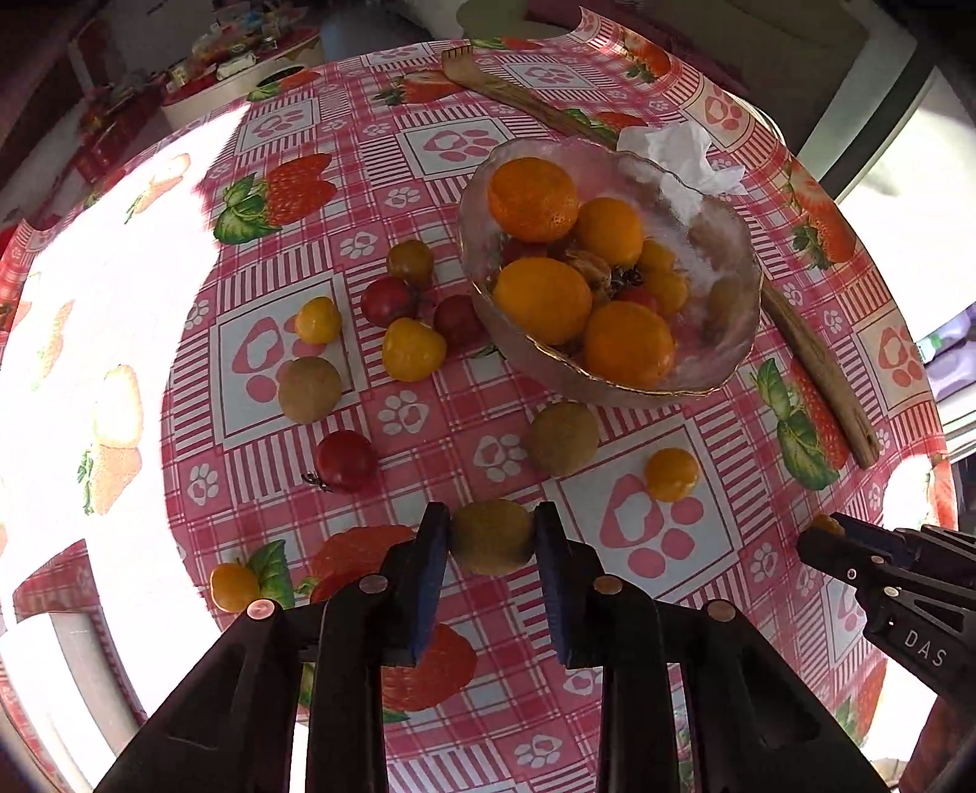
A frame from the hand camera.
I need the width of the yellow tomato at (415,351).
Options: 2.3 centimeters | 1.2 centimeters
2.3 centimeters
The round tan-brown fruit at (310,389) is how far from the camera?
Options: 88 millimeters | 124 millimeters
124 millimeters
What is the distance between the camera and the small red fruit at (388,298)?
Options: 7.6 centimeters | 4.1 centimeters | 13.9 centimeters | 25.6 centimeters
13.9 centimeters
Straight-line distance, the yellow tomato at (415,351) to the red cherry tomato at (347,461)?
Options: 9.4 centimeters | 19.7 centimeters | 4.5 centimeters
4.5 centimeters
